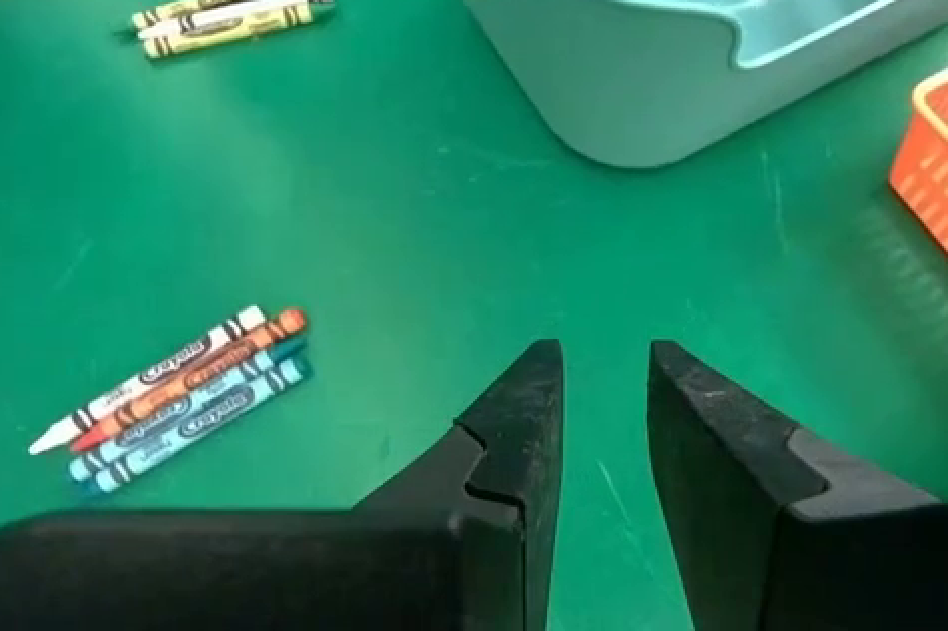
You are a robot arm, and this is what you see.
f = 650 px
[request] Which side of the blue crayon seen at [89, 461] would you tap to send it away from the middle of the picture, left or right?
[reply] Right.
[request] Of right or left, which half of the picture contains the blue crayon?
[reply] Left.
